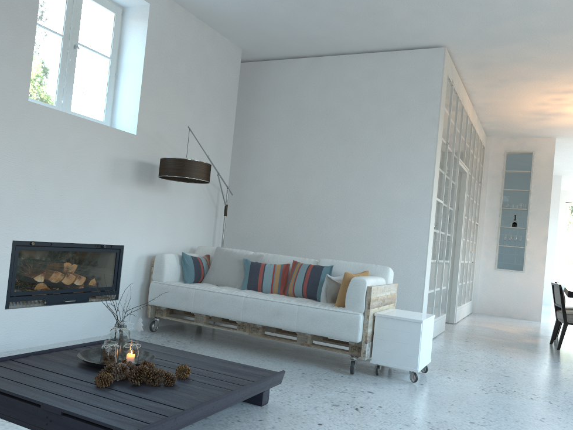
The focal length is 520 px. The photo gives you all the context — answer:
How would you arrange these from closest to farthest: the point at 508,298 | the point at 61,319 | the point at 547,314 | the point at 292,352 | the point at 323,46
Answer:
the point at 61,319, the point at 292,352, the point at 323,46, the point at 508,298, the point at 547,314

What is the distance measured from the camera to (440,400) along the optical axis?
356cm

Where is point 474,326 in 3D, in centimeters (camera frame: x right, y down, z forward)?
(274, 163, 755)

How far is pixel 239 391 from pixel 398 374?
1959mm

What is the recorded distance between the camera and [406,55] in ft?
18.9

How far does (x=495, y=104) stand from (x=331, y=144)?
118 inches

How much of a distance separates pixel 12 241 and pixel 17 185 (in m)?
0.40

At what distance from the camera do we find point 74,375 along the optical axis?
106 inches

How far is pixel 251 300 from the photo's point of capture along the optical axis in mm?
4418

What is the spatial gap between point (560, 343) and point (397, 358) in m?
3.29

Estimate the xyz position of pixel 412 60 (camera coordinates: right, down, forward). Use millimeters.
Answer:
(1375, -1694, 5710)

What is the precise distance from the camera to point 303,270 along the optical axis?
4.78 meters

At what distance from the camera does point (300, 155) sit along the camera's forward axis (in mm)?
6215

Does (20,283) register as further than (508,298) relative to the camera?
No

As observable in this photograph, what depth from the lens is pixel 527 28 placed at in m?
5.00

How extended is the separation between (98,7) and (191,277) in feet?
8.59

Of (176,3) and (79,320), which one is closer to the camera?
(79,320)

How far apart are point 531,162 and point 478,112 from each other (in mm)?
2017

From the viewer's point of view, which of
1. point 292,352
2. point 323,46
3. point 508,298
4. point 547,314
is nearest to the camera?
point 292,352

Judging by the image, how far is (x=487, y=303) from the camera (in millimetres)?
9400

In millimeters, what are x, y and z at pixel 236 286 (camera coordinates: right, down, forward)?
(-477, 686, 4997)

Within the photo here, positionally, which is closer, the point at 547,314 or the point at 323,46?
the point at 323,46

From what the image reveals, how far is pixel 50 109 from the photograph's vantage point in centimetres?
398
